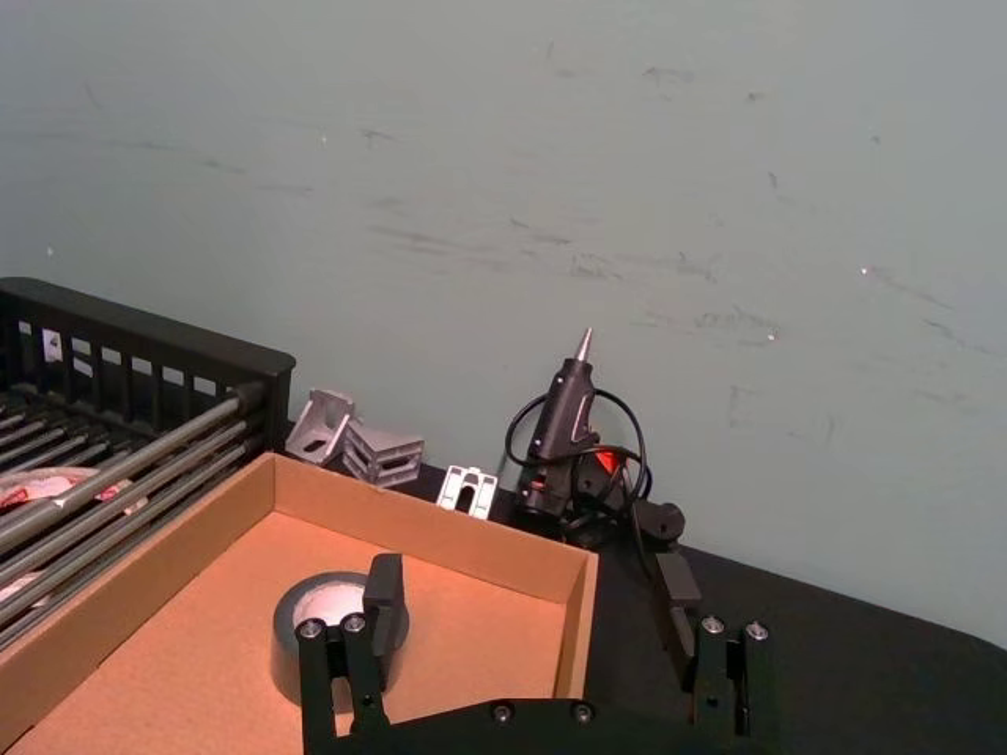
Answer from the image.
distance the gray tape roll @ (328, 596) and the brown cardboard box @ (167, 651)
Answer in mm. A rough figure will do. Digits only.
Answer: 72
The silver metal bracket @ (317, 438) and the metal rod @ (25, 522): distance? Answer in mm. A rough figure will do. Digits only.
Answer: 235
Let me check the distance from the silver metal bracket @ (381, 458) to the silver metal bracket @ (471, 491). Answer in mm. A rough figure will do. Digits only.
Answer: 63
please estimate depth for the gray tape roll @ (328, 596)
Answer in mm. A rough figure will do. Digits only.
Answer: 288
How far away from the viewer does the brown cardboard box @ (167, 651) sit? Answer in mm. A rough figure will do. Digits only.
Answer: 273
